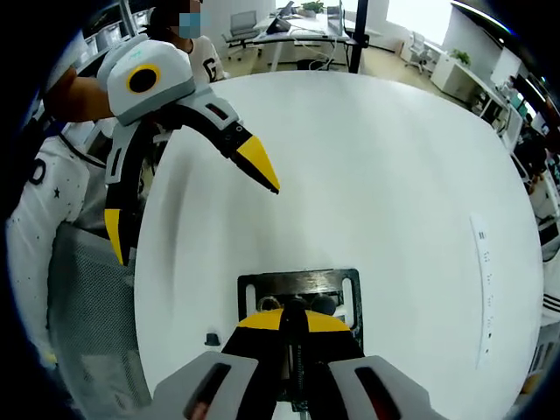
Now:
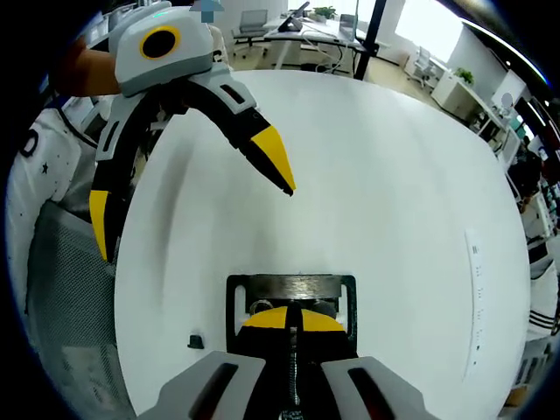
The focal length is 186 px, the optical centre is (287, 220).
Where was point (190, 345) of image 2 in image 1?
[207, 342]
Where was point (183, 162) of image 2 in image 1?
[187, 172]
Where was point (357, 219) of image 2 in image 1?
[357, 213]
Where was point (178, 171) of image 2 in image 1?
[182, 182]
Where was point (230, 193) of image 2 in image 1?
[233, 199]
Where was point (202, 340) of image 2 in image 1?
[218, 338]
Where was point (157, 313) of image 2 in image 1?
[172, 316]
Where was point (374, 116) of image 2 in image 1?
[370, 109]
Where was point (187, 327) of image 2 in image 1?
[203, 326]
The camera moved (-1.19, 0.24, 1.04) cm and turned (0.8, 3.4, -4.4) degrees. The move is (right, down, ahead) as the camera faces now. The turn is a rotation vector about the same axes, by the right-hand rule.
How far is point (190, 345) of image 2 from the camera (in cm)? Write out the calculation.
Same point in image 1: (207, 342)
Lens distortion: too large to triangulate
Depth by eye ≈ 14.6 cm
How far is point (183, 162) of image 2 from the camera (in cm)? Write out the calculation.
Same point in image 1: (187, 172)
Lens distortion: too large to triangulate
Depth by eye ≈ 24.8 cm
